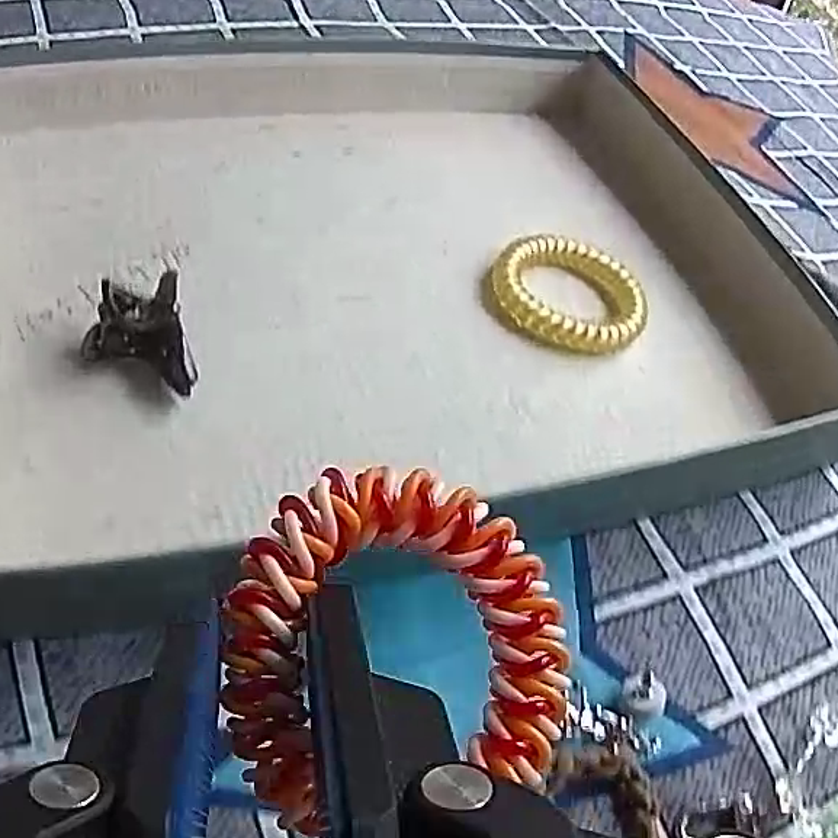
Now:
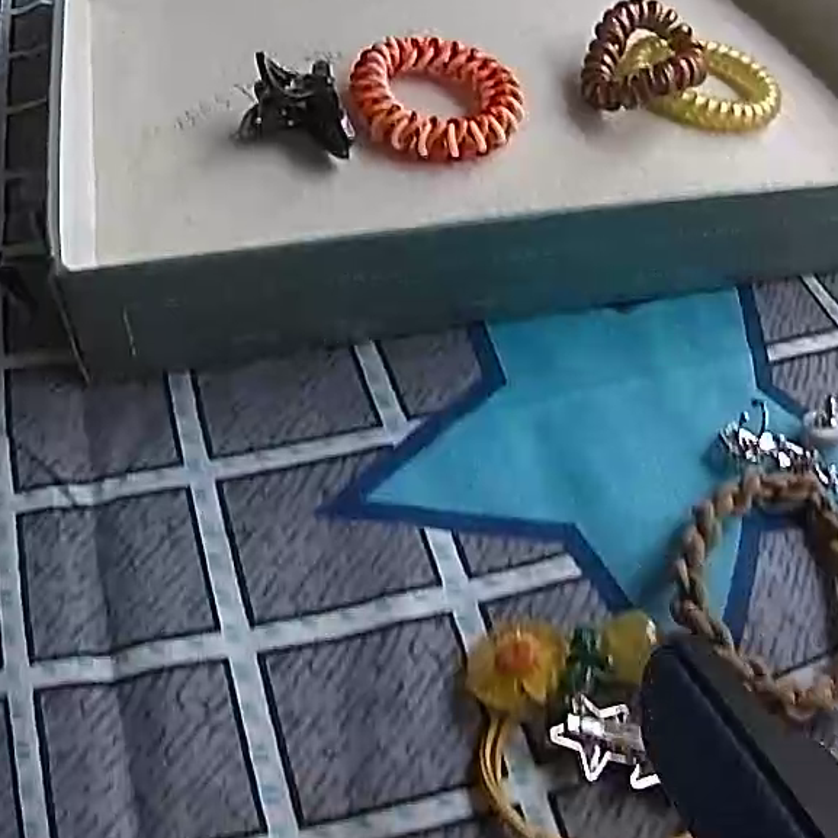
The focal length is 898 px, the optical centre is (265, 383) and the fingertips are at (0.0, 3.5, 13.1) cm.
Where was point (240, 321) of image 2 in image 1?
[82, 608]
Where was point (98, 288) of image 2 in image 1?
out of view
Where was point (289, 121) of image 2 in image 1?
[131, 348]
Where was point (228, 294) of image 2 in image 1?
[67, 589]
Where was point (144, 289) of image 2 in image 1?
out of view
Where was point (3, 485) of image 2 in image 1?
out of view
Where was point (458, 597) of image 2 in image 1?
out of view
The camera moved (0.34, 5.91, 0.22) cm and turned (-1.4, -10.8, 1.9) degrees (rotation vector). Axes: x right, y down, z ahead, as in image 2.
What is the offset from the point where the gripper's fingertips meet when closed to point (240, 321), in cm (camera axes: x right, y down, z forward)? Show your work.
In image 1: (82, 608)
Lens distortion: small
Corrected for the turn = (82, 608) rotated by (1.4, 10.8, -1.9) degrees = (261, 584)
Disparity in y = 584 - 321 = 263 px
Pixels from centre = 584 - 383 = 201 px
Depth = (focal length · move down - pixels from centre · move ahead) / disparity = (898 · 5.91 - 201 · 0.22) / 263 = (5307.18 - 44.22) / 263 = 5262.96 / 263 = 20.0 cm
Right of the camera = (x - centre x) · depth / focal length = (240 - 265) · 20.0 / 898 = -0.6 cm
Down from the camera = (y - centre y) · depth / focal length = (321 - 383) · 20.0 / 898 = -1.4 cm
Offset = (right, down, depth) - fingertips = (-0.6, -1.4, 20.0) - (0.0, 3.5, 13.1) = (-0.6, -4.9, 6.9) cm
Between the fingers? no
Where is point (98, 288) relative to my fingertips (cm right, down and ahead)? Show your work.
In image 1: out of view, so can't triangulate
Depth ≈ 18.0 cm
Right of the camera = (x - centre x) · depth / focal length = (98 - 265) · 18.0 / 898 = -3.3 cm
Down from the camera = (y - centre y) · depth / focal length = (288 - 383) · 18.0 / 898 = -1.9 cm
Offset = (right, down, depth) - fingertips = (-3.3, -1.9, 18.0) - (0.0, 3.5, 13.1) = (-3.3, -5.4, 4.9) cm
Between the fingers? no
